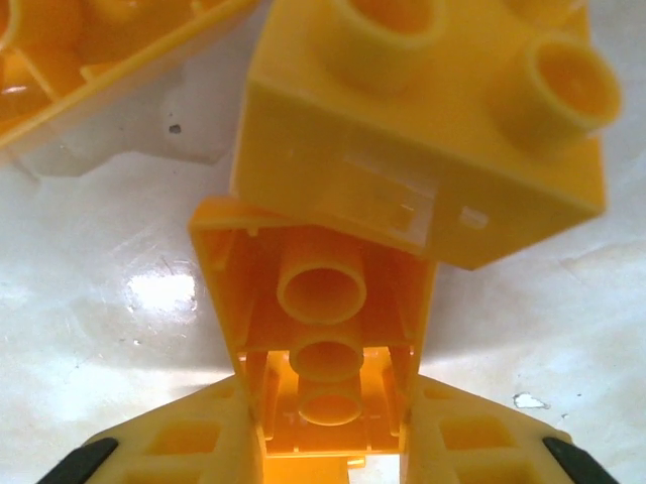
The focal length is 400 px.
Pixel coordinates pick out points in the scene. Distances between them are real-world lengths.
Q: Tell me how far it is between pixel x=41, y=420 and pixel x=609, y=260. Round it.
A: 15 cm.
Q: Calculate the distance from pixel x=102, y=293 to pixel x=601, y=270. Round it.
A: 12 cm.
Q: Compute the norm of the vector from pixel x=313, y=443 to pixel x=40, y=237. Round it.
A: 7 cm.
